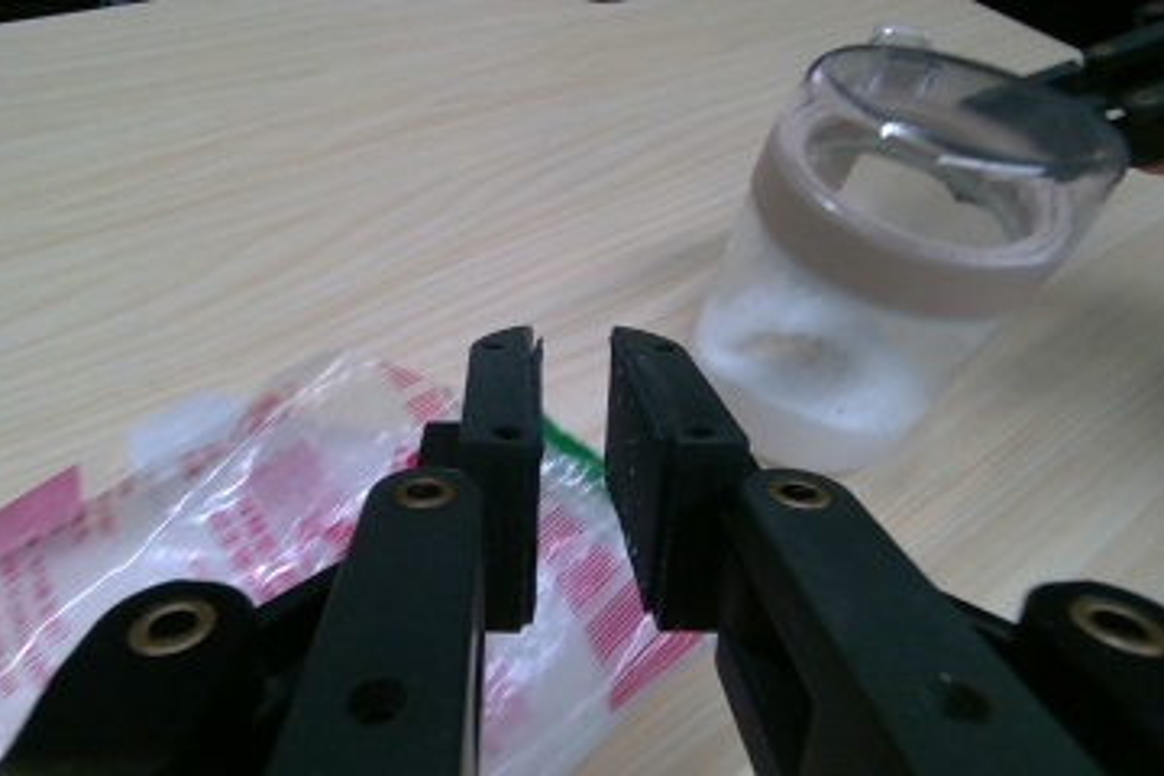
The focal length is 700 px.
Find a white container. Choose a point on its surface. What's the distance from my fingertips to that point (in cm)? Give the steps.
Where the fingertips would meet: pixel (583, 434), depth ~ 11.4 cm
White container: pixel (936, 176), depth ~ 16.3 cm
Ahead = object depth - fingertip depth = 16.3 - 11.4 = 4.9 cm
Right of the fingertips ~ 8.7 cm
Down from the fingertips ~ -5.7 cm
Straight-line distance = sqrt(ahead**2 + right**2 + down**2) = sqrt(4.9**2 + 8.7**2 + (-5.7)**2) = 11.5 cm
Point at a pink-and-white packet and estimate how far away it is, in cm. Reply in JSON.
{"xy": [234, 509], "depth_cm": 15.9}
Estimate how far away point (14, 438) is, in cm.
21.6
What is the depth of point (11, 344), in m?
0.239
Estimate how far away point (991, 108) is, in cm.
17.7
